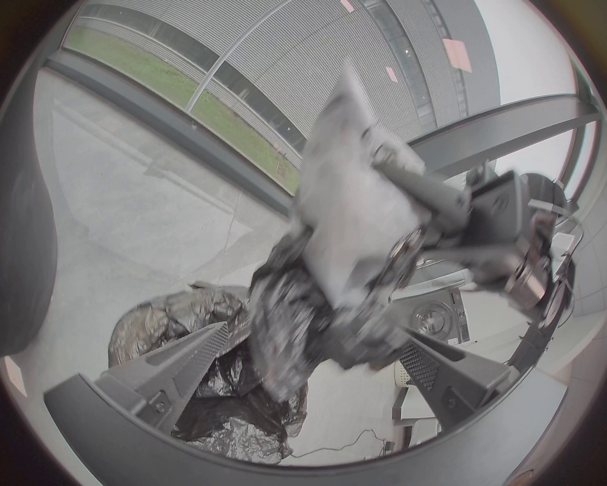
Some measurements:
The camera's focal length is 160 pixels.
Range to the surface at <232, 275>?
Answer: 0.410 metres
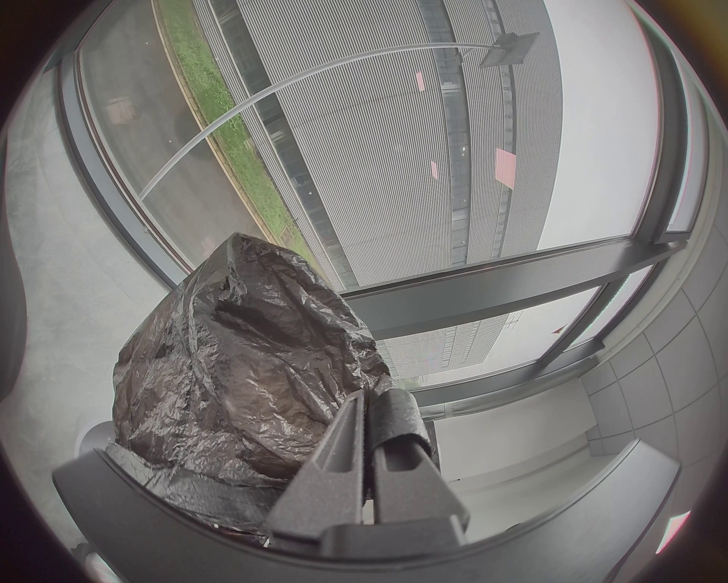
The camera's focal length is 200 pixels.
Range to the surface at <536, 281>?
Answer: 0.481 metres
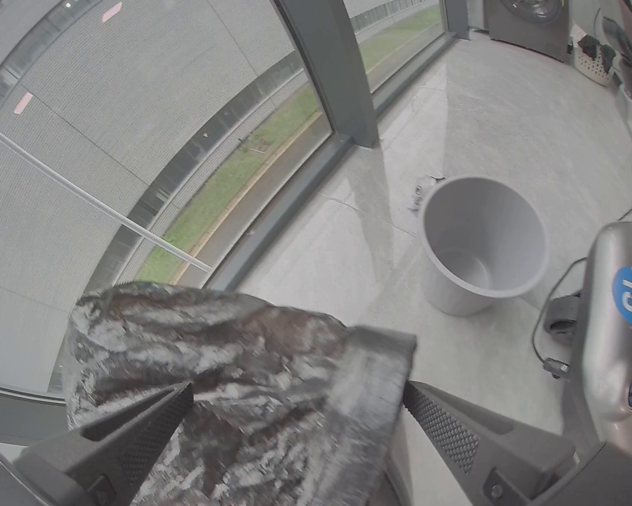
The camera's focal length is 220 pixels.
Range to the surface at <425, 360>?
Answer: 0.445 metres
